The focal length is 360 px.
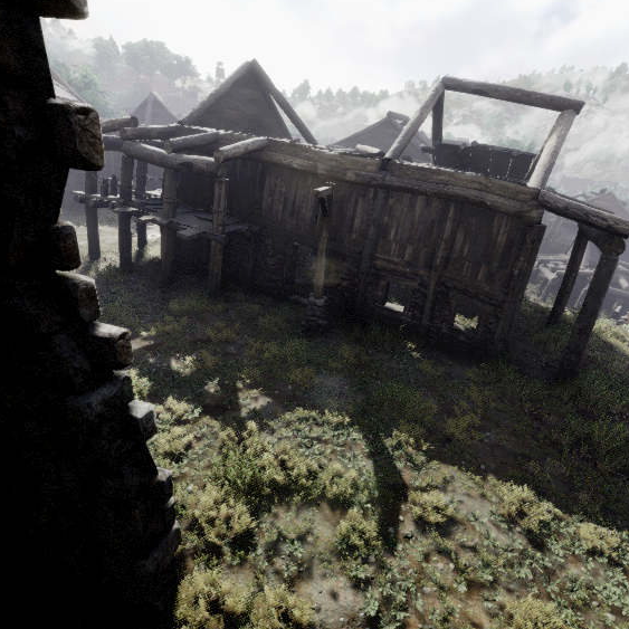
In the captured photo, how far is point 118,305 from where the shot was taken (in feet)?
39.4

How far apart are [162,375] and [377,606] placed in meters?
7.00

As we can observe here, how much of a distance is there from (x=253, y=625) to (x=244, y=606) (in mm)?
318

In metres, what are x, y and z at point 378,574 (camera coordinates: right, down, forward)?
(0.97, 3.95, 5.28)

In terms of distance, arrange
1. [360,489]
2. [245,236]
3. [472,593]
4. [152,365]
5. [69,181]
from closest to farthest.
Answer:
[472,593] < [360,489] < [152,365] < [245,236] < [69,181]

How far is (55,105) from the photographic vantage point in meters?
2.36

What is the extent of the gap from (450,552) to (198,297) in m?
10.9

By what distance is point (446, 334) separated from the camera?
1206 centimetres

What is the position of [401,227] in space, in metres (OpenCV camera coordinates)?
(2.89, -2.87, 11.78)

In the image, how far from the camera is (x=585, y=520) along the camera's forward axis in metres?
6.43

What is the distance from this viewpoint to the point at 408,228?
1170 cm

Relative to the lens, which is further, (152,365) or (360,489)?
(152,365)

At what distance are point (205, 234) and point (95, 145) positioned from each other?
35.0 feet

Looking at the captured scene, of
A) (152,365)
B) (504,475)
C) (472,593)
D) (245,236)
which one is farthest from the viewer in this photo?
(245,236)

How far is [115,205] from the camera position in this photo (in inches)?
571

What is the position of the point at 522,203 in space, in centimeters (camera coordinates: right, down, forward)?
(588, -312, 996)

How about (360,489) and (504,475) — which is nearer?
(360,489)

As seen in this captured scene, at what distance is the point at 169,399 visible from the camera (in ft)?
27.2

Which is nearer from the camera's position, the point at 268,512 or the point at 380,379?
the point at 268,512

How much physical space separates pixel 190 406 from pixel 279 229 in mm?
7964

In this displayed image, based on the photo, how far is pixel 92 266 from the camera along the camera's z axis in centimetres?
1535

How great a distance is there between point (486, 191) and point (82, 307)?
35.1 feet

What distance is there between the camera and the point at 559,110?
40.7 ft
